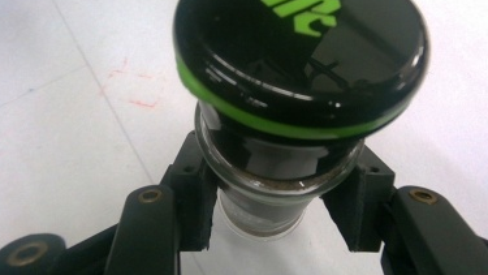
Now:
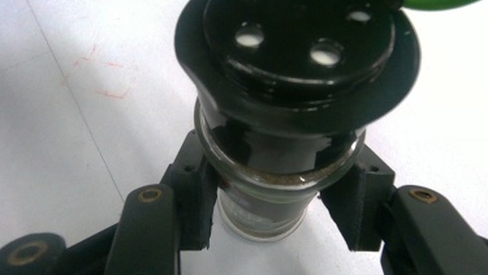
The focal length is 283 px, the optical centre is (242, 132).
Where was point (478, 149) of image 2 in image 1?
[470, 148]
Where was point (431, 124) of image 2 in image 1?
[429, 126]
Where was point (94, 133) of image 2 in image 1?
[131, 138]
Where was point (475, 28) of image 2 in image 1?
[472, 35]
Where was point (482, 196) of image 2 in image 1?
[472, 190]
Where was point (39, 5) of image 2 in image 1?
[73, 22]
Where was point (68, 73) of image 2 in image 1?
[104, 85]
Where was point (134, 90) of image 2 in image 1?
[163, 99]
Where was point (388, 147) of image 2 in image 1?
[390, 148]
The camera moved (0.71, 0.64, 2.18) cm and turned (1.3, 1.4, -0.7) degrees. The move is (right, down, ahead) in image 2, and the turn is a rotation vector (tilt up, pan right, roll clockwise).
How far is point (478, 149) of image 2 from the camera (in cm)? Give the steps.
Same point in image 1: (470, 148)
Lens distortion: small
Without the rotation = (470, 148) rotated by (-1.3, -1.4, 0.7) degrees = (459, 157)
Parallax in x = 459 - 478 = -19 px
Pixels from centre = 459 - 242 = 217 px
Depth = (focal length · move right - pixels from centre · move ahead) / parallax = (283 · 0.71 - 217 · 2.18) / (-19) = (200.93 - 473.06) / (-19) = -272.13 / (-19) = 14.3 cm
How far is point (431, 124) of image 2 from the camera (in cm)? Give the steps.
Same point in image 1: (429, 126)
Lens distortion: small
Without the rotation = (429, 126) rotated by (-1.3, -1.4, 0.7) degrees = (419, 135)
Parallax in x = 419 - 431 = -12 px
Pixels from centre = 419 - 242 = 177 px
Depth = (focal length · move right - pixels from centre · move ahead) / parallax = (283 · 0.71 - 177 · 2.18) / (-12) = (200.93 - 385.86) / (-12) = -184.93 / (-12) = 15.4 cm
